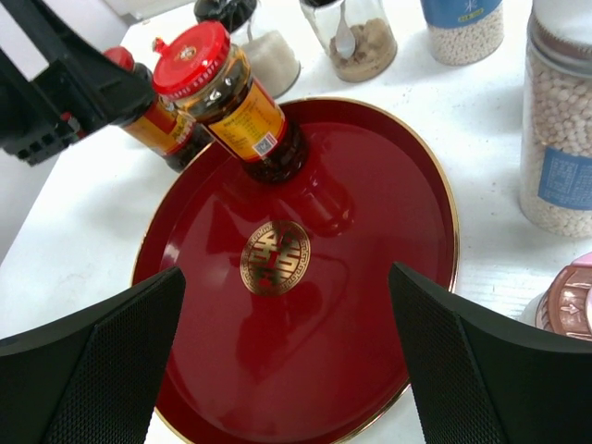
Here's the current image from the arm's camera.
Depth-wise, the pink lid located at (569, 301) exceeds pixel (433, 328) by 0.9in.
In camera coordinates, the plate located at (370, 231) has a depth of 11.1in.
In this image, the depth of pixel (344, 41) is roughly 12.6in.
Between pixel (146, 284) and pixel (292, 211), the nearer to the camera turns out to be pixel (146, 284).
Pixel (197, 362) and pixel (244, 179) differ in depth, and the closer of them is pixel (197, 362).
By my estimate, pixel (462, 166) is 10.7in from the camera.
